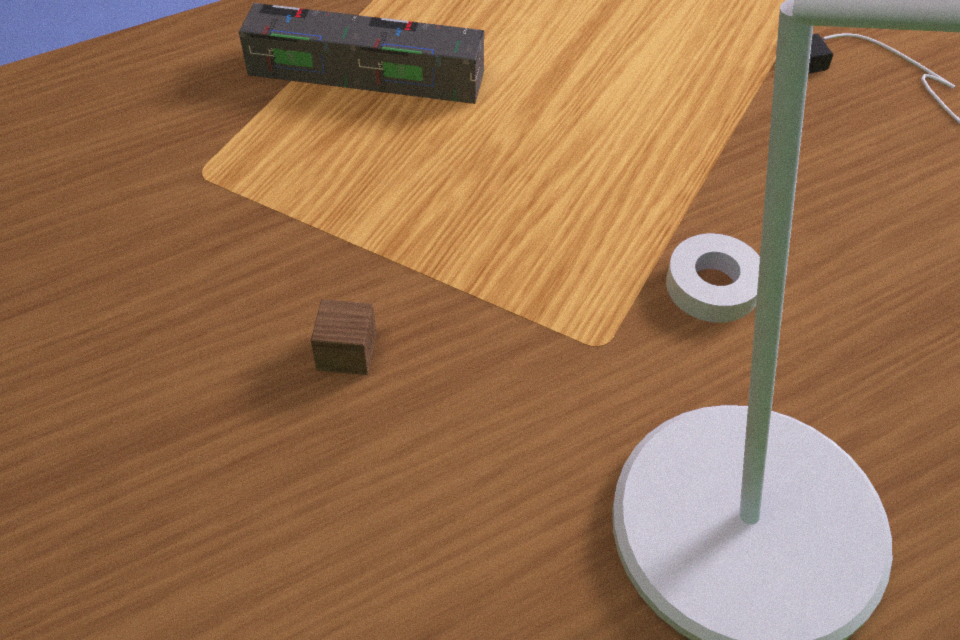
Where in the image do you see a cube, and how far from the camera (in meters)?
[344,337], 0.665 meters

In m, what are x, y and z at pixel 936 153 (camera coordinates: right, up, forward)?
(0.367, 0.134, 0.827)

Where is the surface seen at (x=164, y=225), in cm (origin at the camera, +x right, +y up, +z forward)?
(-23.6, 7.1, 77.1)

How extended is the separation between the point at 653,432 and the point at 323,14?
0.45 m

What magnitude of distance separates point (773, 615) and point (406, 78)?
50.8 centimetres

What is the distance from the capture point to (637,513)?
0.61 metres

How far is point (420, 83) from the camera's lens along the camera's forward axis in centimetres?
84.9

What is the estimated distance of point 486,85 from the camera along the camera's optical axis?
87.2cm

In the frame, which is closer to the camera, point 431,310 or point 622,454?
point 622,454

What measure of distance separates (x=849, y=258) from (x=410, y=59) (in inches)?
14.76

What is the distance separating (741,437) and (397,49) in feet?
1.36

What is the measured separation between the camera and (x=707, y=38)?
0.91 m

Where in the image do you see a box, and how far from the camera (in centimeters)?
(363,52), 83.4 centimeters

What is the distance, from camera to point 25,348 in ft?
2.30

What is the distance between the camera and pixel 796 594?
57.9 cm

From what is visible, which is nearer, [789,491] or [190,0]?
[789,491]

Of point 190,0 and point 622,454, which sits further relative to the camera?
point 190,0

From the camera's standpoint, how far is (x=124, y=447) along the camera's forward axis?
2.145ft

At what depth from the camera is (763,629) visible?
0.57 metres
